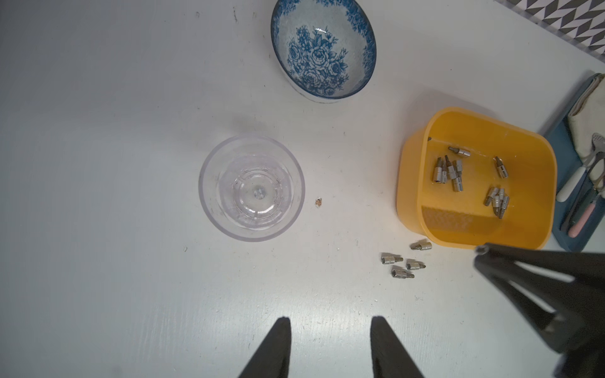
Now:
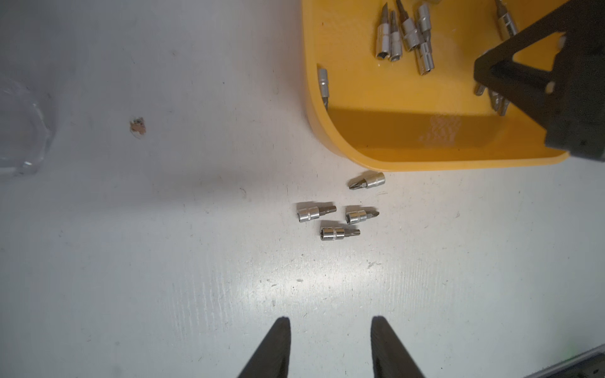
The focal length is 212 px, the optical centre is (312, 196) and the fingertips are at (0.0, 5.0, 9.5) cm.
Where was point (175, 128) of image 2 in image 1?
[334, 204]
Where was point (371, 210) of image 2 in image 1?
[421, 263]
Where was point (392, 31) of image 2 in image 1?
[442, 170]
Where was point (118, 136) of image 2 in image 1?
[309, 206]
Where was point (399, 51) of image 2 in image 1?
[445, 180]
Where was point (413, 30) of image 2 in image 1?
[453, 171]
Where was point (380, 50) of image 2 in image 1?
[436, 179]
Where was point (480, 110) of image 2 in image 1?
[486, 214]
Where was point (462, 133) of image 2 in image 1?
[475, 225]
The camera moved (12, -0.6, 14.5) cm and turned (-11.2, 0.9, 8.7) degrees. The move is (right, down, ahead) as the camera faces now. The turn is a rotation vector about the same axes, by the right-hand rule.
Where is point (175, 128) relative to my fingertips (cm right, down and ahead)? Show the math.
Match in image 1: (334, 204)
Lens distortion: small
Corrected for the turn = (334, 204) rotated by (11.2, -0.9, -8.7) degrees = (329, 159)
Parallax in x = 329 − 175 = 154 px
Pixels from centre = 329 − 312 = 17 px
Depth = (focal length × move right − pixels from centre × move ahead) / parallax = (212 × 12 − 17 × 14.5) / 154 = (2544 − 246.5) / 154 = 2297.5 / 154 = 14.9 cm
Right of the camera ≈ -9.6 cm
Down from the camera ≈ -4.5 cm
Offset = (right, down, depth) − fingertips = (-9.6, -4.5, 14.9) − (0.0, 5.0, 9.5) = (-9.6, -9.5, 5.4) cm
Would closing now pinch that exact spot? no
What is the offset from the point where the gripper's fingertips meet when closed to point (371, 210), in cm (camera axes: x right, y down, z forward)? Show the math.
Match in image 1: (421, 263)
Lens distortion: small
Corrected for the turn = (421, 263) rotated by (11.2, -0.9, -8.7) degrees = (419, 203)
Parallax in x = 419 − 371 = 48 px
Pixels from centre = 419 − 312 = 107 px
Depth = (focal length × move right − pixels from centre × move ahead) / parallax = (212 × 12 − 107 × 14.5) / 48 = (2544 − 1551.5) / 48 = 992.5 / 48 = 20.7 cm
Right of the camera = (x − centre x) × depth / focal length = (371 − 312) × 20.7 / 212 = 5.8 cm
Down from the camera = (y − centre y) × depth / focal length = (210 − 196) × 20.7 / 212 = 1.4 cm
Offset = (right, down, depth) − fingertips = (5.8, 1.4, 20.7) − (0.0, 5.0, 9.5) = (5.8, -3.6, 11.2) cm
Would closing now pinch that exact spot? no
